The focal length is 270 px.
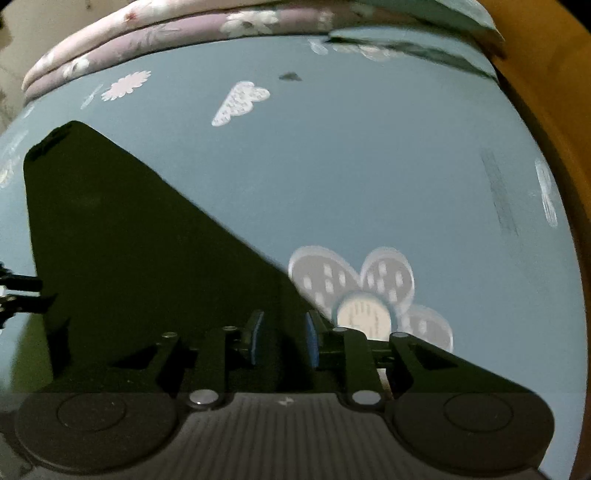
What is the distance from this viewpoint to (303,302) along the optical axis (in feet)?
0.641

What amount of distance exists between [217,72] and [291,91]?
0.170 meters

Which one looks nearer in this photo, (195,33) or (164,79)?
(164,79)

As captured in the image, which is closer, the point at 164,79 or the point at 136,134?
the point at 136,134

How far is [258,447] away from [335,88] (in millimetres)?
422

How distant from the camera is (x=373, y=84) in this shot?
352 millimetres

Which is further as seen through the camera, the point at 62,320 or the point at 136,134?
the point at 136,134

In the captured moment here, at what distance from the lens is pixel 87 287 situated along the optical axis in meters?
0.202

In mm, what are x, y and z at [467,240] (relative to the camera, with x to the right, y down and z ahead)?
(172, -14, 222)

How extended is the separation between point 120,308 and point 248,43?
0.592m

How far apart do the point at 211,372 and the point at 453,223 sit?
251mm

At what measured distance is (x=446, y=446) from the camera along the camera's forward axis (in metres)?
0.037

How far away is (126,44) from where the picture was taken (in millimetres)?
509

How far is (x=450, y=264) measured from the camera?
0.212m

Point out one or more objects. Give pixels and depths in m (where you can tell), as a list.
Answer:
- garment [129,258]
- printed flower [369,295]: 0.207 m

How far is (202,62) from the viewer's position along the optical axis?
0.443m

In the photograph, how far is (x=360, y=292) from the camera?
20.9 cm

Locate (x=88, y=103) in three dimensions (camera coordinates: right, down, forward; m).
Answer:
(-0.465, -0.354, 0.445)
